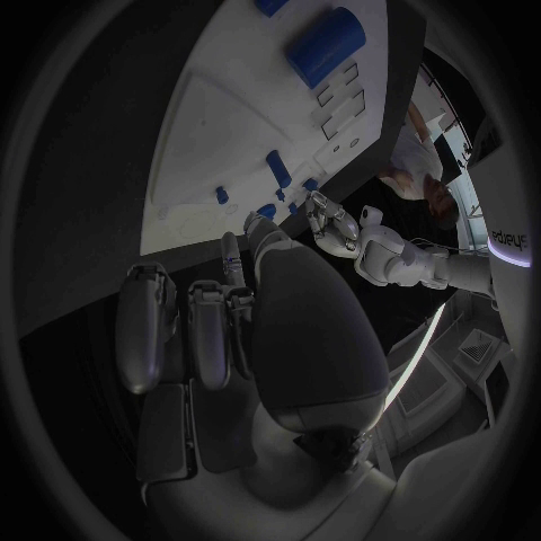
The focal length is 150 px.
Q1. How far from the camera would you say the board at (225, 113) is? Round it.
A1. The depth is 0.10 m.

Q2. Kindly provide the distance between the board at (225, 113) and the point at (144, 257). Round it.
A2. 0.23 m or so.

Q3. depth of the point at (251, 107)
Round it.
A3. 0.11 m.

